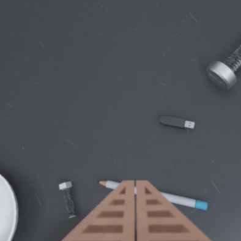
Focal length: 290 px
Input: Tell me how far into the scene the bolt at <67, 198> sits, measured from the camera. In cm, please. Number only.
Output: 38.3
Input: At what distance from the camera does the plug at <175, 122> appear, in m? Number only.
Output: 0.367
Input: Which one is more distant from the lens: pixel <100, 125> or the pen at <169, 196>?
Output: pixel <100, 125>
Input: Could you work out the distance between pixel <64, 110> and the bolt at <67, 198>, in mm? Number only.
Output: 124
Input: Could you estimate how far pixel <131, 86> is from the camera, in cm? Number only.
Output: 40.8
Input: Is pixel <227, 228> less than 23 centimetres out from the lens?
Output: No
